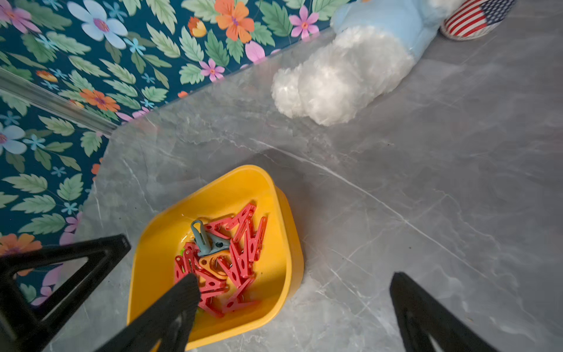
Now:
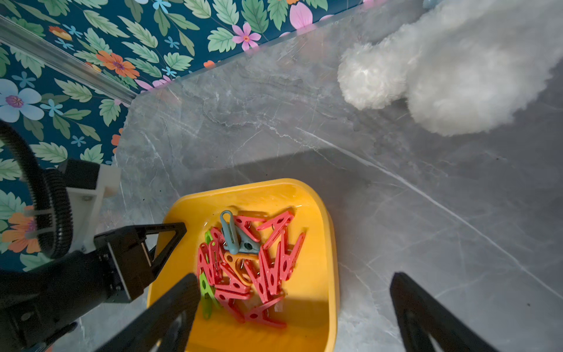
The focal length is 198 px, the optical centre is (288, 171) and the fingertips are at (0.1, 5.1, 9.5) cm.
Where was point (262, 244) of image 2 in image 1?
[232, 238]
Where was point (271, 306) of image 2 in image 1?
[244, 288]
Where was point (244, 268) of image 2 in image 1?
[218, 265]
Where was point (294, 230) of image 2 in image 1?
[258, 219]
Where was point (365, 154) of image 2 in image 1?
[301, 153]
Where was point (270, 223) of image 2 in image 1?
[236, 218]
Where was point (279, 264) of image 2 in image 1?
[248, 248]
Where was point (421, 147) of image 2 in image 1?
[339, 142]
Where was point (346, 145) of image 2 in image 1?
[287, 148]
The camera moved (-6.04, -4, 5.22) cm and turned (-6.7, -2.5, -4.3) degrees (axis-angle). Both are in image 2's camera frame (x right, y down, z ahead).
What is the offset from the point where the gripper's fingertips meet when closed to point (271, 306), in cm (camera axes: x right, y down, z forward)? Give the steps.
In image 1: (244, 288)
Lens distortion: small
Corrected for the turn = (244, 288) rotated by (6.7, 2.5, 4.3) degrees = (248, 255)
Shift in y = 255 − 306 = -51 px
Pixels from centre = 255 − 171 = 84 px
Depth = (focal length × move down − pixels from centre × move ahead) / shift = (198 × (-4) − 84 × 5.22) / (-51) = (-792 − 438.48) / (-51) = -1230.48 / (-51) = 24.1 cm
Right of the camera ≈ -2.1 cm
Down from the camera ≈ 15.4 cm
From the fingertips = (right, down, depth) − fingertips = (-2.1, 15.4, 24.1) − (0.1, 5.1, 9.5) = (-2.2, 10.3, 14.6) cm
Would closing now pinch that exact spot? no
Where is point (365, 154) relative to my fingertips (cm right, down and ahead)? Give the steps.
In image 1: (301, 153)
Lens distortion: small
Corrected for the turn = (301, 153) rotated by (6.7, 2.5, 4.3) degrees = (312, 131)
Shift in x = 312 − 365 = -53 px
Pixels from centre = 312 − 288 = 24 px
Depth = (focal length × move right − pixels from centre × move ahead) / shift = (198 × (-6.04) − 24 × 5.22) / (-53) = (-1195.92 − 125.28) / (-53) = -1321.2 / (-53) = 24.9 cm
Right of the camera = (x − centre x) × depth / focal length = (365 − 288) × 24.9 / 198 = 9.7 cm
Down from the camera = (y − centre y) × depth / focal length = (154 − 171) × 24.9 / 198 = -2.1 cm
From the fingertips = (right, down, depth) − fingertips = (9.7, -2.1, 24.9) − (0.1, 5.1, 9.5) = (9.6, -7.2, 15.4) cm
Would closing now pinch that exact spot? no
